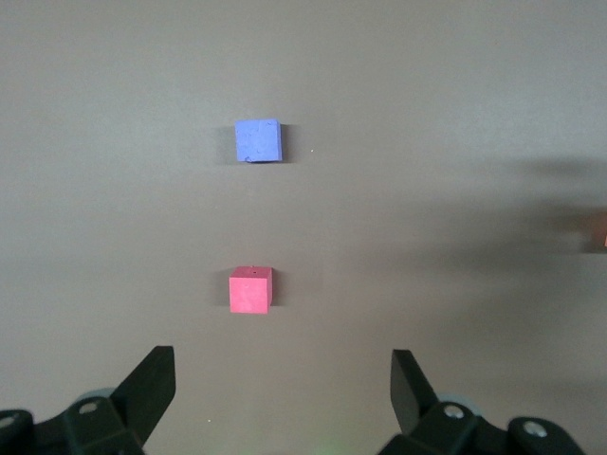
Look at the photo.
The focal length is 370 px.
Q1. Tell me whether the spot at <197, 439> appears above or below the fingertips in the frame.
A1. Below

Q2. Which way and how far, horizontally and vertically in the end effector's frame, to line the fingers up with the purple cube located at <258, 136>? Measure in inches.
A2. Left: 2.4 inches, up: 6.6 inches

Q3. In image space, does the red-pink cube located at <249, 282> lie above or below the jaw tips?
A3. Above

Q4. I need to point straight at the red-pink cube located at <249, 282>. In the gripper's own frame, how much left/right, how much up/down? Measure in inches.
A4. Left: 3.1 inches, down: 2.1 inches

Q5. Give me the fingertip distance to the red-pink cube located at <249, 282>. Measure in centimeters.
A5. 41.7 centimeters

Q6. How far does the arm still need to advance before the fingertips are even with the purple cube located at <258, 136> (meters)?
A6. 0.389 meters

